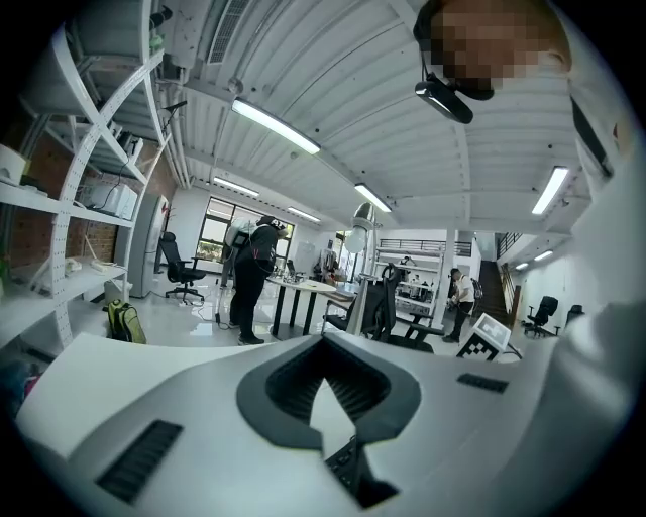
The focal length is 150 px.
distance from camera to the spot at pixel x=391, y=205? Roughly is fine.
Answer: 363 cm.
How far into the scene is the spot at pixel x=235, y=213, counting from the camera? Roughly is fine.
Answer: 461 cm.
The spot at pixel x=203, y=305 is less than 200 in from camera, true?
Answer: Yes.
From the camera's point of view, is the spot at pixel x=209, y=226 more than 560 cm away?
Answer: No.
